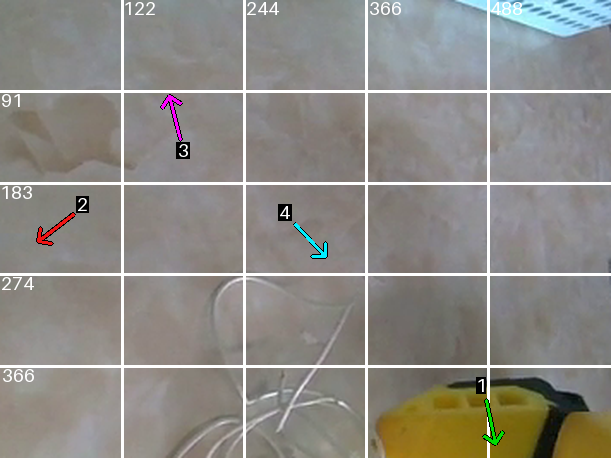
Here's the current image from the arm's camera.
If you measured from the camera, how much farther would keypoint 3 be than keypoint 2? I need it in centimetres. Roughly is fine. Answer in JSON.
{"answer_cm": 5}
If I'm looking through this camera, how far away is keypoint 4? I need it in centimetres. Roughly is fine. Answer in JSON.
{"answer_cm": 30}
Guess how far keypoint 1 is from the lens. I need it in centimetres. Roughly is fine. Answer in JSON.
{"answer_cm": 26}
